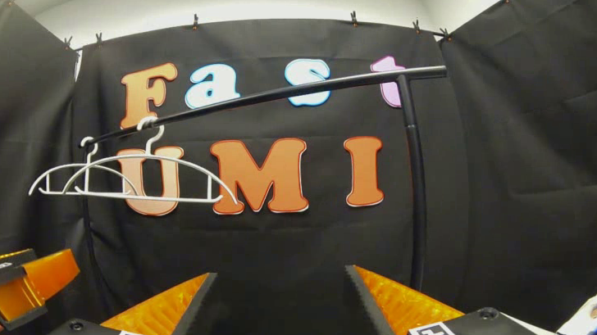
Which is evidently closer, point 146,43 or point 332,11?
point 146,43

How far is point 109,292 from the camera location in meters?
0.94

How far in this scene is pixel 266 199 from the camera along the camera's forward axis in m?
1.04

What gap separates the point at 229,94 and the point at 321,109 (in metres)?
0.41

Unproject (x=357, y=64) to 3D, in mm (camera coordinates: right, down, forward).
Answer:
(295, -557, 1158)

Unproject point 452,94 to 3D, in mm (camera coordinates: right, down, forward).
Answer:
(827, -428, 1185)

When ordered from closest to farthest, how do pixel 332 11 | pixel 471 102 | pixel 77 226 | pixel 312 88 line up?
pixel 312 88, pixel 77 226, pixel 471 102, pixel 332 11

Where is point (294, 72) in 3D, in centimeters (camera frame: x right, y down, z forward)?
(-1.0, -48.4, 111.8)

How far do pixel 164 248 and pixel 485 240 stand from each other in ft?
4.92

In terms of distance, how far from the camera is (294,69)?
1120 mm

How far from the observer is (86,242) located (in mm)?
921

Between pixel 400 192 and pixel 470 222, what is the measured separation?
0.48 m

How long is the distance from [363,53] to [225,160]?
0.88 meters

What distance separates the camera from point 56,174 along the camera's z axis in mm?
882

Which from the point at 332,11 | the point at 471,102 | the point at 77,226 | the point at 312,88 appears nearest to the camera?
the point at 312,88

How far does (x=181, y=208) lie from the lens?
3.224ft

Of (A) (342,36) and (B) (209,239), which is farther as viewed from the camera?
(A) (342,36)

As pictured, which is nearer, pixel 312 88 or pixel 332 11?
pixel 312 88

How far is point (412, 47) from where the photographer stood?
1.21m

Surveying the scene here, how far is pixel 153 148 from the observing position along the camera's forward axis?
3.231 ft

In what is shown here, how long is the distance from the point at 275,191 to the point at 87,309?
1204mm

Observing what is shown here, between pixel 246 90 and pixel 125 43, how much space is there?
2.502 feet

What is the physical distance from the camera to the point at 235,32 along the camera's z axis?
1.12 metres
